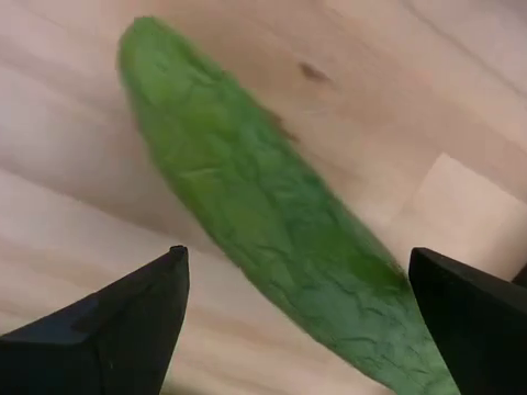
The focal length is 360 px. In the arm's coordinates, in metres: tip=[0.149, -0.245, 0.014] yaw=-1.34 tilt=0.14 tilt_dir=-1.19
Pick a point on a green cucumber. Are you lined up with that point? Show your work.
Green cucumber: at (265, 241)
Where the gripper would land: (307, 261)
Gap right in the image ≈ -0.014 m
Gap up in the image ≈ 0.011 m
Image right, in the arm's axes = (cos(yaw), sin(yaw)) = (cos(-1.34), sin(-1.34)) = (0.229, -0.973)
Image up, in the arm's axes = (-sin(yaw), cos(yaw)) = (0.973, 0.229)
Move = gap right * image right + gap up * image up = -0.014 * (0.229, -0.973) + 0.011 * (0.973, 0.229) = (0.007, 0.016) m
Target = tip + move = (0.149, -0.245) + (0.007, 0.016) = (0.156, -0.229) m
Length of the move = sqrt(0.007^2 + 0.016^2) = 0.017 m
Lined up (within 0.02 m)? 0.017 < 0.02, so yes
